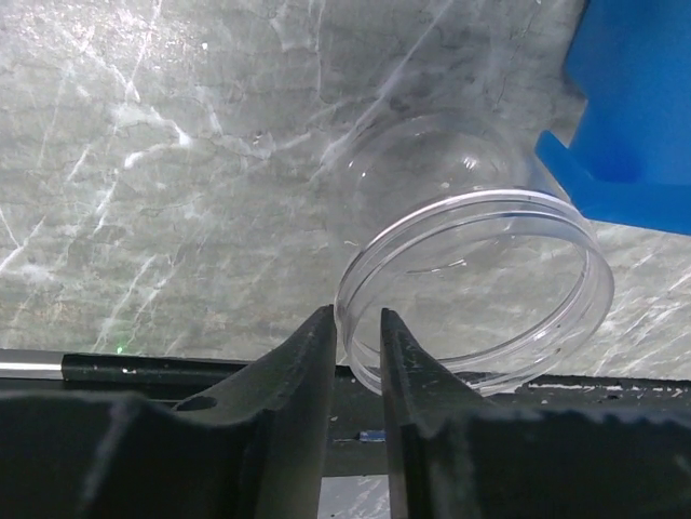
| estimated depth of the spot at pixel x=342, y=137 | 16 cm |
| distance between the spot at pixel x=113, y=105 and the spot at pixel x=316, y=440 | 12 cm |
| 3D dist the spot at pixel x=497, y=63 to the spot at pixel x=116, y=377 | 22 cm |
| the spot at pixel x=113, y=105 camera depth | 14 cm |
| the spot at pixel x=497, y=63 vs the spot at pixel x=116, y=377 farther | the spot at pixel x=116, y=377 |
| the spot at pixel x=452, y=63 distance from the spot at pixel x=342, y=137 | 4 cm |
